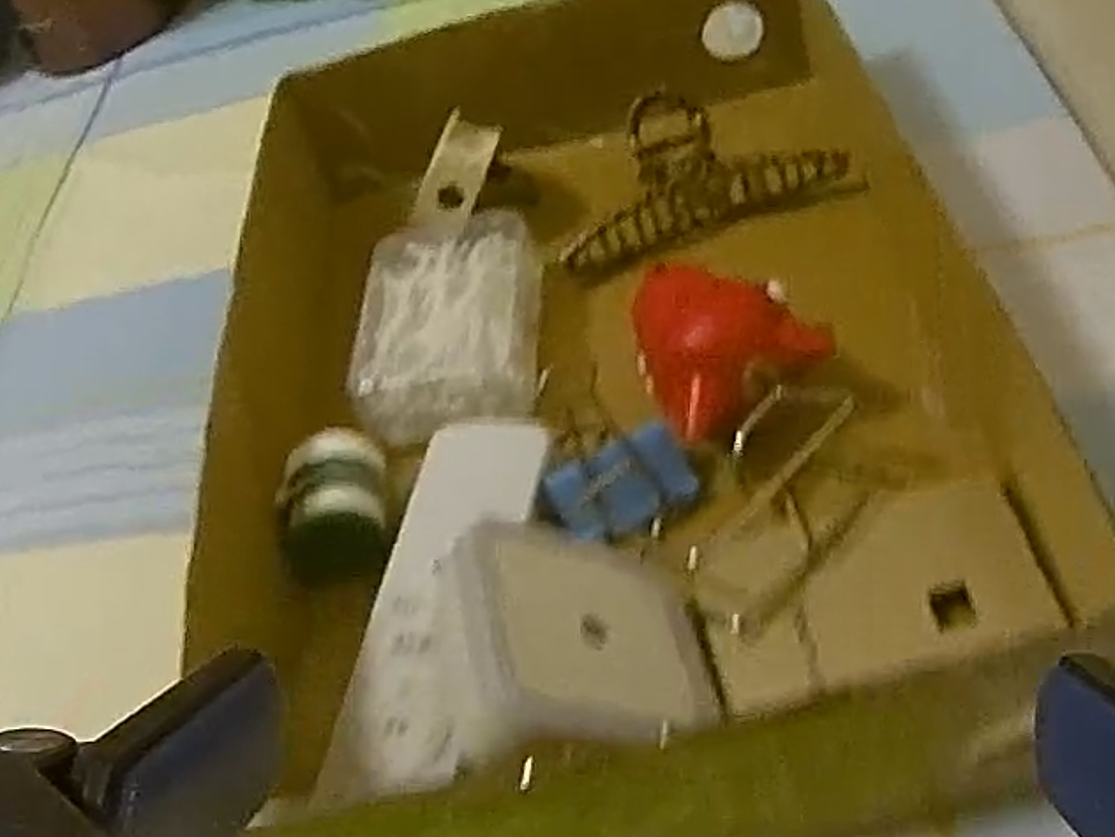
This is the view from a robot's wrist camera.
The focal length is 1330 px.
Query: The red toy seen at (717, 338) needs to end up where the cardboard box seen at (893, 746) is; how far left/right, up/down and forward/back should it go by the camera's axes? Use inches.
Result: Right: 1.3 inches; down: 3.4 inches; back: 4.3 inches
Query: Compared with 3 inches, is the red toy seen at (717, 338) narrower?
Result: Yes
